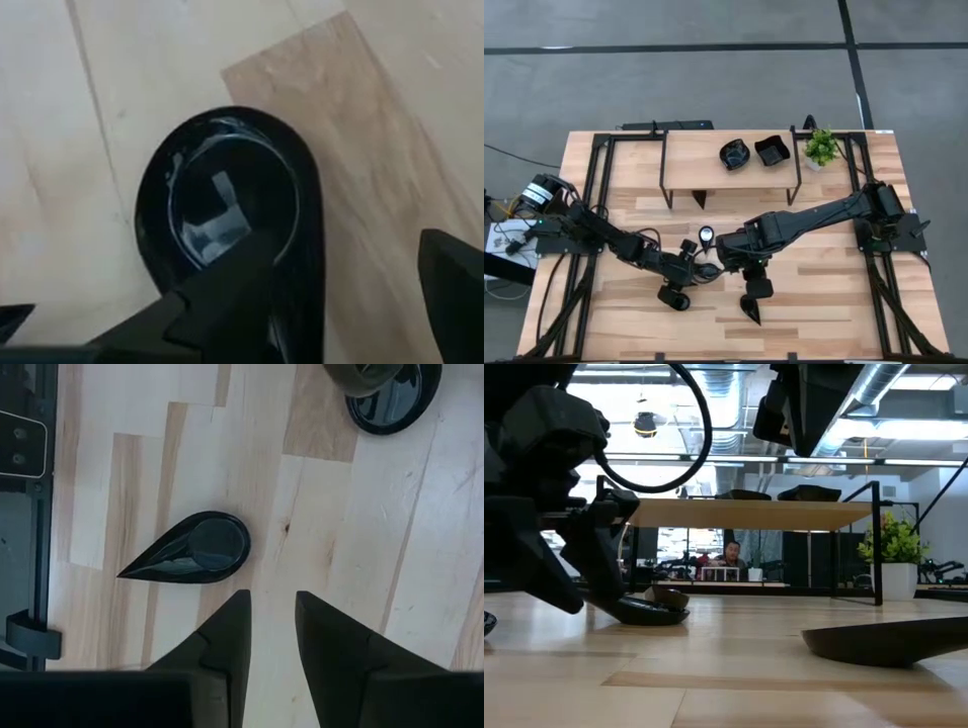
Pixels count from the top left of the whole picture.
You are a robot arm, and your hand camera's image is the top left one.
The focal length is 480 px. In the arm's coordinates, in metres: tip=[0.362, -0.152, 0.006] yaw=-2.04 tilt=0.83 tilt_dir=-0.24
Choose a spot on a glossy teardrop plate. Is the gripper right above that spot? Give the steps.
Glossy teardrop plate: at (223, 196)
Where the gripper would land: (358, 271)
Gap right in the picture ≈ -0.035 m
Gap up in the picture ≈ 0.019 m
Picture right, in the arm's axes = (cos(yaw), sin(yaw)) = (cos(-2.04), sin(-2.04)) = (-0.452, -0.892)
Picture up, in the arm's axes = (-sin(yaw), cos(yaw)) = (0.892, -0.452)
Move = gap right × picture right + gap up × picture up = -0.035 × (-0.452, -0.892) + 0.019 × (0.892, -0.452) = (0.033, 0.023) m
Target = tip + move = (0.362, -0.152) + (0.033, 0.023) = (0.395, -0.129) m
Length of the move = √(0.033² + 0.023²) = 0.040 m
Lined up (within 0.02 m)? 0.040 ≥ 0.02, so no
